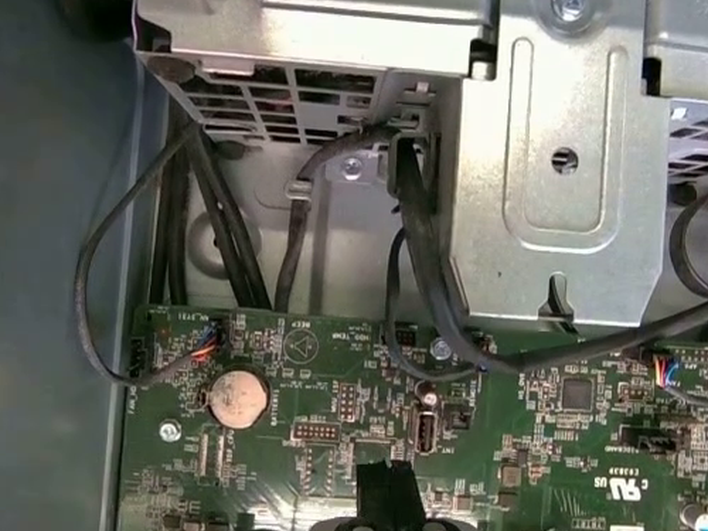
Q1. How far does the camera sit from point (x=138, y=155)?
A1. 192 mm

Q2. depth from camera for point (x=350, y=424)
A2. 203 mm

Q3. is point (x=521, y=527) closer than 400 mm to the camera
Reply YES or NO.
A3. YES

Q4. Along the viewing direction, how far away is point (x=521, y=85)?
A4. 123 mm

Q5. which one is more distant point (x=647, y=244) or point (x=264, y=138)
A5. Point (x=264, y=138)

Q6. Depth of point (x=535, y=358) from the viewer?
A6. 193 mm

